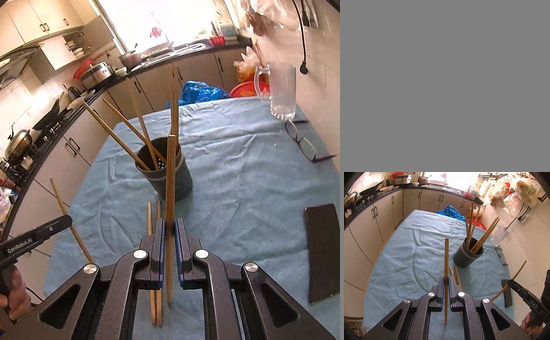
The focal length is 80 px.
Between the blue towel at pixel (411,262) and the blue bag at pixel (450,213), what's closest to the camera?
A: the blue bag
B: the blue towel
B

What distance separates the dark grey utensil holder at pixel (468,256) from the point at (385,223)?
A: 48.4 inches
B: 24.6 inches
A

Identify whichever of the point at (385,223) and the dark grey utensil holder at pixel (468,256) lies farther from the camera.
A: the point at (385,223)
B: the dark grey utensil holder at pixel (468,256)
A

